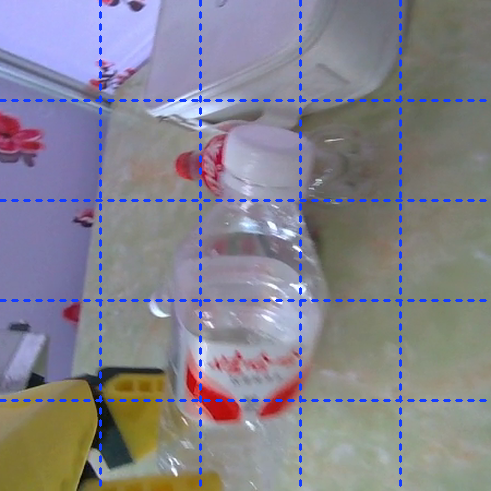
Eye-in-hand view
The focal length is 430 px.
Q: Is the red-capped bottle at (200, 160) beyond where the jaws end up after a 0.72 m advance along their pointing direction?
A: no
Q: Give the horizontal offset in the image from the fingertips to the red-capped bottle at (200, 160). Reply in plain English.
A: The left-right offset of the red-capped bottle at (200, 160) with respect to the end effector is 0.087 m to the left.
